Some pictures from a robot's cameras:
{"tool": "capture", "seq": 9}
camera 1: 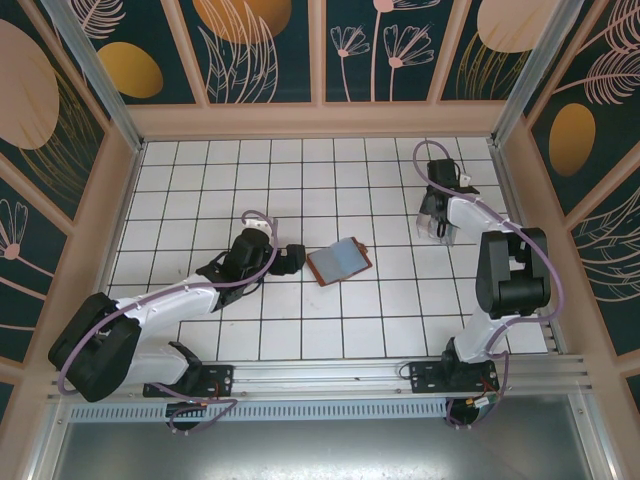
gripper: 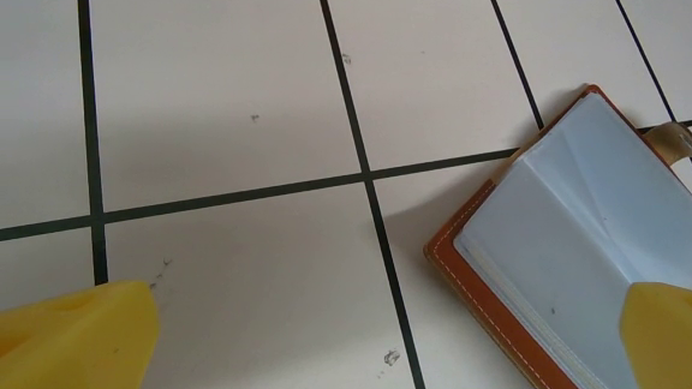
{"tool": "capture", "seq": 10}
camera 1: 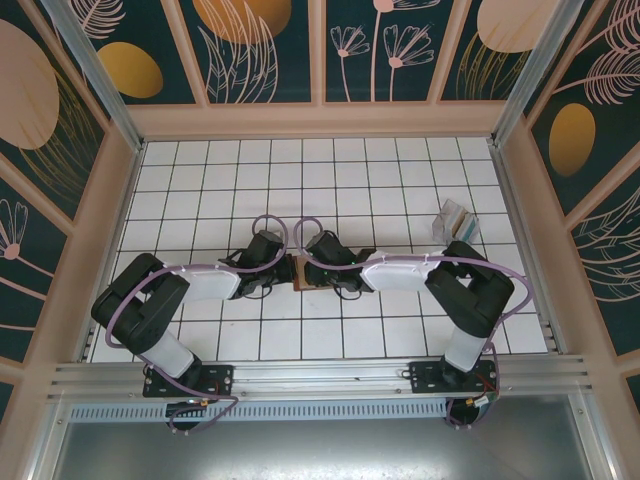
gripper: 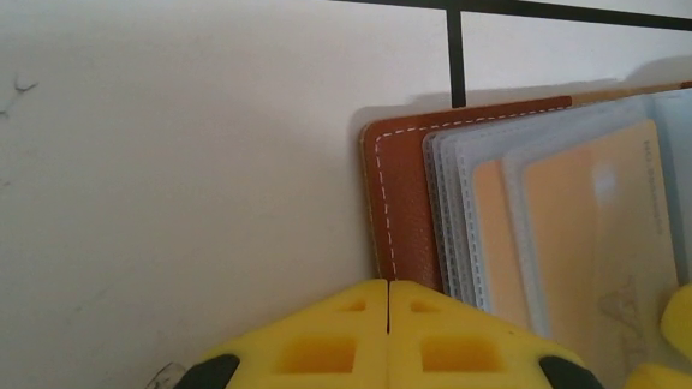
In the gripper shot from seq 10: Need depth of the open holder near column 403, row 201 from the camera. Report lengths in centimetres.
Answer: 9.2 centimetres
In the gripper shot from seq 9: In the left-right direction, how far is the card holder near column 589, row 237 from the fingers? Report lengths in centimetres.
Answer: 9.2 centimetres to the right
